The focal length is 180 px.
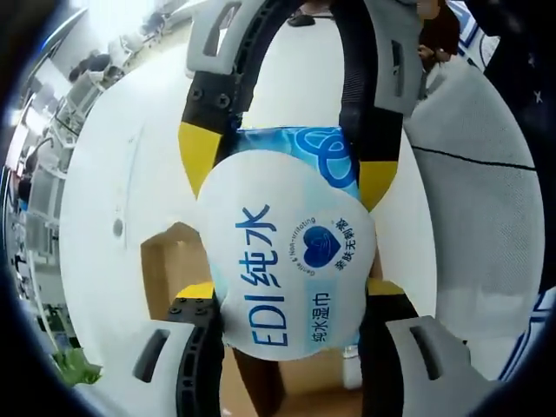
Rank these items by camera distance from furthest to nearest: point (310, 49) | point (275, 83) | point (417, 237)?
point (310, 49) > point (275, 83) > point (417, 237)

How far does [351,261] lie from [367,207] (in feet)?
0.10

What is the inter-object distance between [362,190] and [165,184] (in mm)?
319

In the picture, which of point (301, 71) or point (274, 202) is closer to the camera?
point (274, 202)

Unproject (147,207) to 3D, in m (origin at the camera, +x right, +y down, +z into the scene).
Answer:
(-0.254, 0.010, 0.269)

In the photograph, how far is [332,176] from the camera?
0.08 metres

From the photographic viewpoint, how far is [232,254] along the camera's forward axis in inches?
2.91

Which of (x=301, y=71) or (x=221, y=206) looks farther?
(x=301, y=71)

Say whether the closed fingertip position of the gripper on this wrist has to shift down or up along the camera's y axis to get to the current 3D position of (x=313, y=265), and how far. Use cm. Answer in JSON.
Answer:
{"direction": "up", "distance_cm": 2.5}

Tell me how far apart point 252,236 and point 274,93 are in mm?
326

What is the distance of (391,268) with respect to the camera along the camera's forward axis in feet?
0.75

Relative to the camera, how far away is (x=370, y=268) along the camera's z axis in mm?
74

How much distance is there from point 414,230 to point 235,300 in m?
0.28

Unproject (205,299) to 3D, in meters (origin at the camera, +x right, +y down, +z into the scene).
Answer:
(-0.040, 0.049, 0.076)

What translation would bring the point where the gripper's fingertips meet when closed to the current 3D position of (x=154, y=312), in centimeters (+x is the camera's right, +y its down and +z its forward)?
(-19.4, 11.5, 6.0)

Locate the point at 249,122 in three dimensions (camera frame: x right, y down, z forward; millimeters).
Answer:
(-62, -138, 296)

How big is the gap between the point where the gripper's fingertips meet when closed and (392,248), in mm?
196

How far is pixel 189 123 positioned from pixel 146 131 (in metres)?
0.40

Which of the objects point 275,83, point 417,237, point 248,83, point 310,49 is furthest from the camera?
point 310,49

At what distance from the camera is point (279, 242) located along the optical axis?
72 mm

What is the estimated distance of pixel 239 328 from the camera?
74 millimetres

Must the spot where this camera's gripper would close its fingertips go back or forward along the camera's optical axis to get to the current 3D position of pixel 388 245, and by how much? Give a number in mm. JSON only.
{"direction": "forward", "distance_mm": 112}

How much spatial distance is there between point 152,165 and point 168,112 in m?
0.14

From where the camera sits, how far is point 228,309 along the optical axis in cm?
7.5

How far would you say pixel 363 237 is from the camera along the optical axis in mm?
72

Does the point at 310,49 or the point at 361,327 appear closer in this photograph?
the point at 361,327

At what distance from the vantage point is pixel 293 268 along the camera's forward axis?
72 mm
